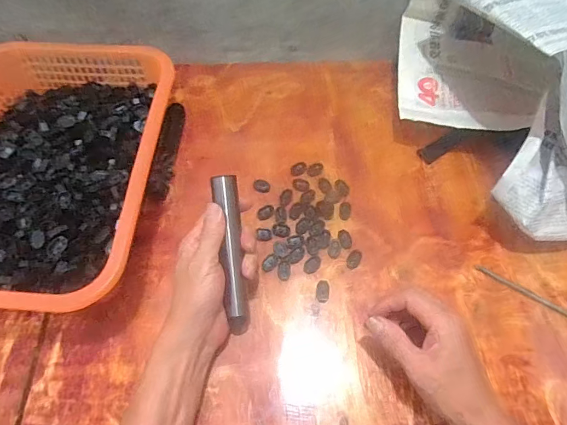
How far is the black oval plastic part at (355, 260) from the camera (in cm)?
44.9
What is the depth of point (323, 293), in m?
0.42
